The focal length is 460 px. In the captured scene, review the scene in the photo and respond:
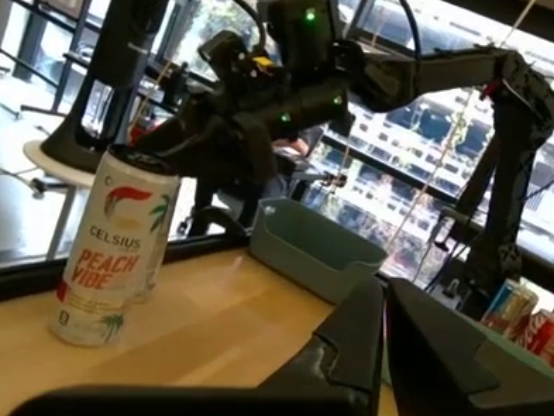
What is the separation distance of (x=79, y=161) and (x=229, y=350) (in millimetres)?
1111

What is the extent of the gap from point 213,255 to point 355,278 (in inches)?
7.89

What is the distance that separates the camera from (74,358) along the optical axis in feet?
1.194

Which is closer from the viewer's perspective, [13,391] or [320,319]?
[13,391]

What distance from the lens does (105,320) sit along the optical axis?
0.376m

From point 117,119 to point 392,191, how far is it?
240.2 centimetres

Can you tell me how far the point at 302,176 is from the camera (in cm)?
222.9

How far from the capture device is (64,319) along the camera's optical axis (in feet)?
1.217

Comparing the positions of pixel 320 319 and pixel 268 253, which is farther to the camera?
pixel 268 253

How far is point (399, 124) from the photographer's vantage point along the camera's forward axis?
339.7 cm

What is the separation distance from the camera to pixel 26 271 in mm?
417

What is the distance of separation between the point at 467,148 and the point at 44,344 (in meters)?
3.293

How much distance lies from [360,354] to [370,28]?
3821mm

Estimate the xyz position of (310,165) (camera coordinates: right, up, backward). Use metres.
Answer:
(0.181, 0.218, -2.367)

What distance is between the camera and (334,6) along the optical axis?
17.44 inches

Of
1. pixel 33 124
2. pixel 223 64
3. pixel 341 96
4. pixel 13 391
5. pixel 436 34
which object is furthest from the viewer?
pixel 33 124

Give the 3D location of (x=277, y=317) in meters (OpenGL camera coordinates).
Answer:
(0.001, -0.132, -0.547)

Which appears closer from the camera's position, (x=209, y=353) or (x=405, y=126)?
(x=209, y=353)

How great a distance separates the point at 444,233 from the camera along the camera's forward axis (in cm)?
125.4

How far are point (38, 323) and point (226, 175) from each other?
0.193 metres

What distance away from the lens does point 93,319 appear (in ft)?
1.219

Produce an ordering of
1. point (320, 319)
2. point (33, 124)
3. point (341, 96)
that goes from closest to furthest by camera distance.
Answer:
1. point (341, 96)
2. point (320, 319)
3. point (33, 124)

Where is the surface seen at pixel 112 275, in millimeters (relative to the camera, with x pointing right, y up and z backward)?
(-124, -52, -362)
